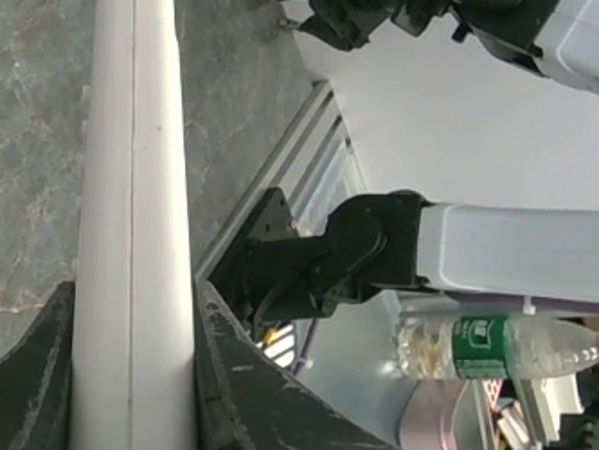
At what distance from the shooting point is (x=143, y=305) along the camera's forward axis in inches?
4.13

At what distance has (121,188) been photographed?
118 millimetres

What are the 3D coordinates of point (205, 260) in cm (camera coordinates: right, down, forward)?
(-7.2, 2.6, 58.0)

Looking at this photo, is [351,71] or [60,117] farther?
[351,71]

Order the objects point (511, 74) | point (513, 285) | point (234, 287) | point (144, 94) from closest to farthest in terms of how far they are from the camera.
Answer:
point (144, 94), point (513, 285), point (234, 287), point (511, 74)

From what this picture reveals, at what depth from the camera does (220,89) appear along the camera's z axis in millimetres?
631

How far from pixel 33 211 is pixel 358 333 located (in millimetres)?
477

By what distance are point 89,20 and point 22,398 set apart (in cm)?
43.5

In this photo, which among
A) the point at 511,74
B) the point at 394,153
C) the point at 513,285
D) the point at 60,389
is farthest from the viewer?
the point at 394,153

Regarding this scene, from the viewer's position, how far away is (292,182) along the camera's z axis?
0.736 metres

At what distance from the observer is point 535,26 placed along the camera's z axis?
534 millimetres

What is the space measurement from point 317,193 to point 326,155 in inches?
2.20

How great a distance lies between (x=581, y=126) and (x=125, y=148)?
0.758 m

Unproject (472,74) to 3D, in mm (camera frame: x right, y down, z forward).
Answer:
(165, -150, 814)

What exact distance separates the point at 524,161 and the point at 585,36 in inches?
13.03

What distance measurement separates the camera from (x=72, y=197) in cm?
44.7

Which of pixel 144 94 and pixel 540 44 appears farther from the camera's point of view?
pixel 540 44

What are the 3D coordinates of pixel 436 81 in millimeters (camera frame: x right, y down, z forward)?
(133, -146, 828)

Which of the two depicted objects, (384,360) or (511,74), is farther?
(384,360)

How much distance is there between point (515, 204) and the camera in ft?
2.887

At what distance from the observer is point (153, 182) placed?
0.120 meters

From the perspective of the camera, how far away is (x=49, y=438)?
0.083 metres
